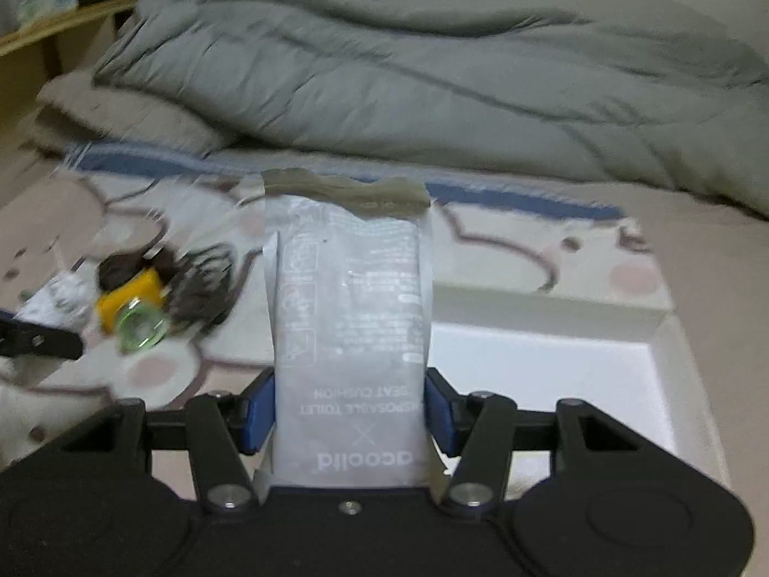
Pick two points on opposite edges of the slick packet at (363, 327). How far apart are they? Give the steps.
Actual span ≈ 4.7 cm
Edges: (272, 329), (429, 327)
Span in pixels = √((429 - 272)² + (329 - 327)²) = 157 px
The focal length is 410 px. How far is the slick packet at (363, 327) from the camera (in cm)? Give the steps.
Distance from the camera = focal length · actual span / span in pixels = 410 · 4.7 / 157 = 12.3 cm
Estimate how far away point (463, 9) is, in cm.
80.7
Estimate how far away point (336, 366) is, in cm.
11.7
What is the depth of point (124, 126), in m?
0.637
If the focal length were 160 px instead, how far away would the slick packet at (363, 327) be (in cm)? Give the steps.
Distance from the camera = focal length · actual span / span in pixels = 160 · 4.7 / 157 = 4.8 cm
